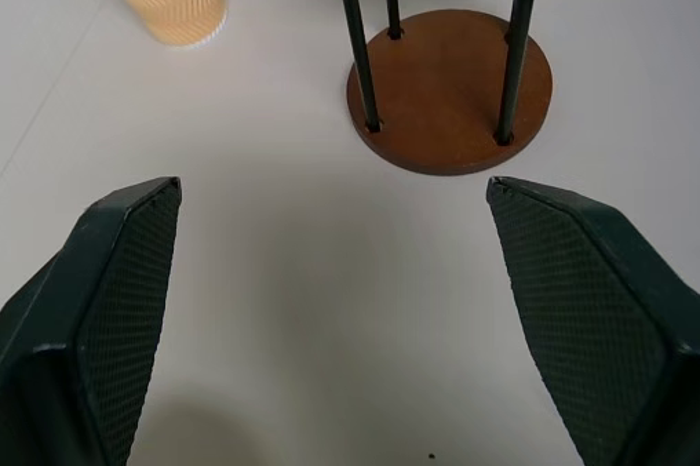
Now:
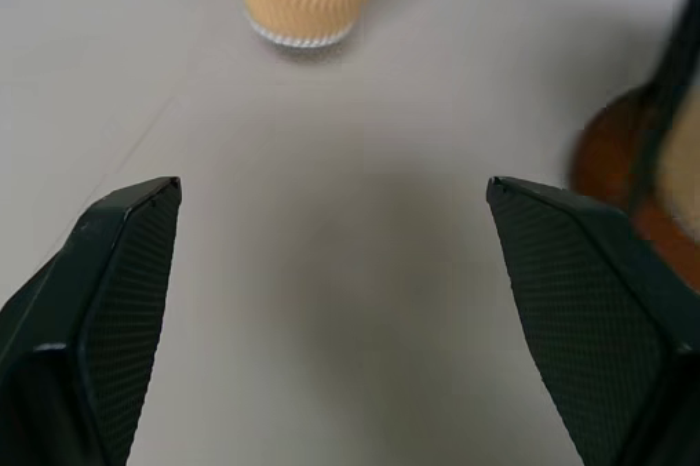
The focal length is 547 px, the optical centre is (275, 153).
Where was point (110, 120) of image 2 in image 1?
[2, 119]
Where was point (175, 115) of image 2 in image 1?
[60, 104]
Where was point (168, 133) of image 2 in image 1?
[56, 119]
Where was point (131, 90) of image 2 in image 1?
[17, 91]
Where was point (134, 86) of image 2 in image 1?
[19, 87]
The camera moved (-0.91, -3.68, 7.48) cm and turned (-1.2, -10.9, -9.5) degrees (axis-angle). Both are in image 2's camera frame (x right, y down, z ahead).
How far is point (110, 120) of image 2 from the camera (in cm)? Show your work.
Match in image 1: (2, 119)
Lens distortion: small
With the camera's turn undone = (2, 119) rotated by (1.2, 10.9, 9.5) degrees = (131, 77)
Shift in y = 77 - 120 = -43 px
Pixels from centre = 77 - 153 = -76 px
Depth = (focal length · move down - pixels from centre · move ahead) / shift = (547 · (-3.68) - (-76) · 7.48) / (-43) = (-2012.96 - (-568.48)) / (-43) = -1444.48 / (-43) = 33.6 cm
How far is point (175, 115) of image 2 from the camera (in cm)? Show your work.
Match in image 1: (60, 104)
Lens distortion: small
With the camera's turn undone = (60, 104) rotated by (1.2, 10.9, 9.5) degrees = (183, 71)
Shift in y = 71 - 115 = -44 px
Pixels from centre = 71 - 153 = -82 px
Depth = (focal length · move down - pixels from centre · move ahead) / shift = (547 · (-3.68) - (-82) · 7.48) / (-44) = (-2012.96 - (-613.36)) / (-44) = -1399.6 / (-44) = 31.8 cm
